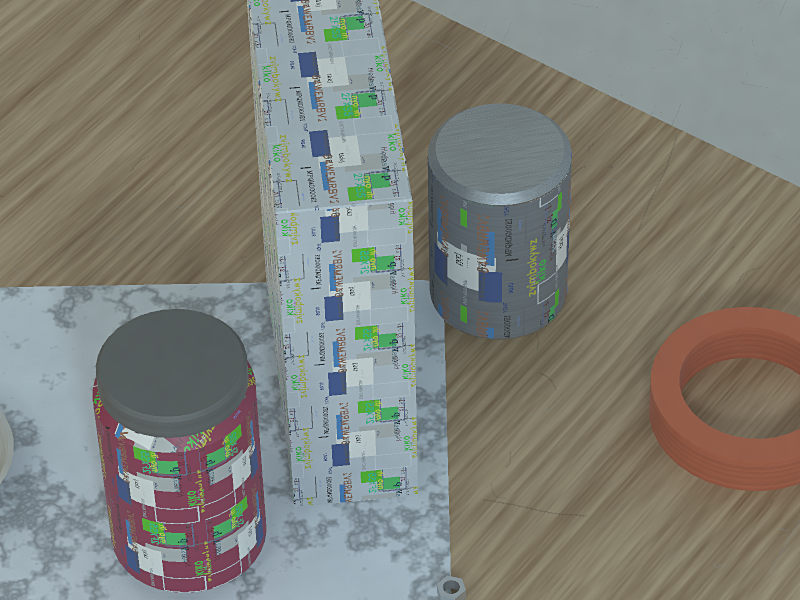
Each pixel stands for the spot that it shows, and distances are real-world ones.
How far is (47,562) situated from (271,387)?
0.519 ft

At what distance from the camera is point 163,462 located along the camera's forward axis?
1482 millimetres

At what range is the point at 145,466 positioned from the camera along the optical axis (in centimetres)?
148.7

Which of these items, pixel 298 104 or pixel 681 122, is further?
pixel 681 122

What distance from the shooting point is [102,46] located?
6.022 ft

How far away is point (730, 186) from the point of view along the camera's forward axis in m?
1.750

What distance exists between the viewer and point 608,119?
178.7 cm

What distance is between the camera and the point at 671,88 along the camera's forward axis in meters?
2.694

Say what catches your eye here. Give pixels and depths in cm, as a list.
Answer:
- box [336, 247]: 146.2 cm
- can [499, 220]: 160.2 cm

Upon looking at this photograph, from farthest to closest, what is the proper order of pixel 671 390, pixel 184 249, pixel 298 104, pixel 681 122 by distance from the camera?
pixel 681 122
pixel 184 249
pixel 671 390
pixel 298 104

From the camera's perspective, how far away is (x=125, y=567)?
5.133 feet

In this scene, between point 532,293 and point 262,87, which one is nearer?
point 262,87

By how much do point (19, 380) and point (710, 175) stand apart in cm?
40.1

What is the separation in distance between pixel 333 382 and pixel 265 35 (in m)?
0.171

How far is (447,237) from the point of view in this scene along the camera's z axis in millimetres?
1628

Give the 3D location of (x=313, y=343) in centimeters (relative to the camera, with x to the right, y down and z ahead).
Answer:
(-4.1, 2.1, 150.9)

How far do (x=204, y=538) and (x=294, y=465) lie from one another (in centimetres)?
7.1

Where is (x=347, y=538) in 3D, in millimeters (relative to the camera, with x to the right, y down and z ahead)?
(-26, 120, 1585)
